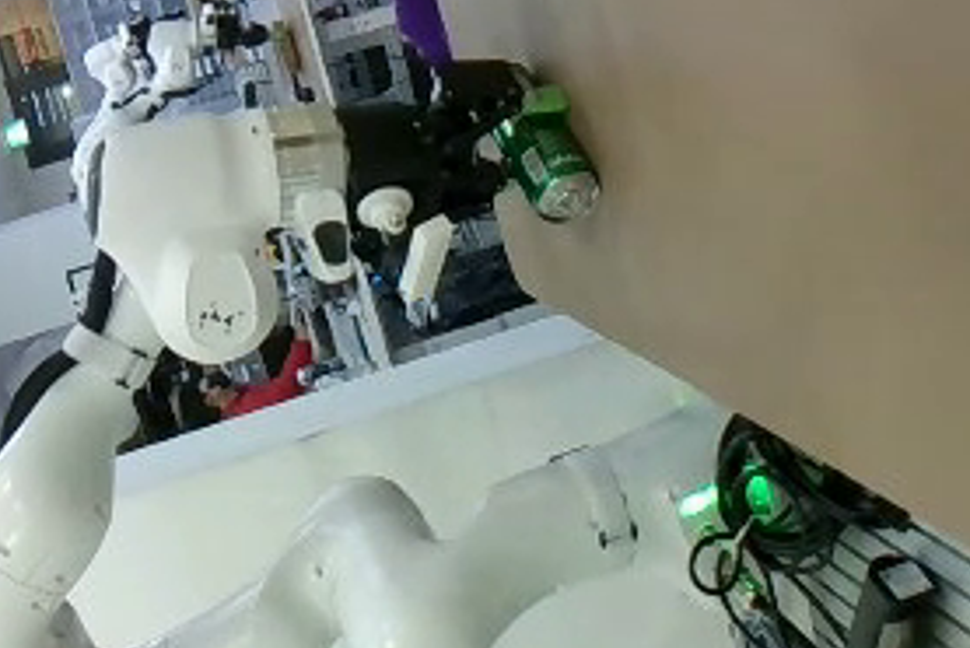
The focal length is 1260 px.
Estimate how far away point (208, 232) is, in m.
0.873
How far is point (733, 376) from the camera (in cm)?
77.7
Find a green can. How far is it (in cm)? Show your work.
Pixel: (544, 155)
Opposite edges: (524, 107), (579, 217)
Apparent size = √((579 − 524)² + (217 − 107)²) = 123 px
Actual size ≈ 9.0 cm
Distance = focal length × actual size / apparent size = 1260 × 9.0 / 123 = 92.2 cm
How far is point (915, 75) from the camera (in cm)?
48.6
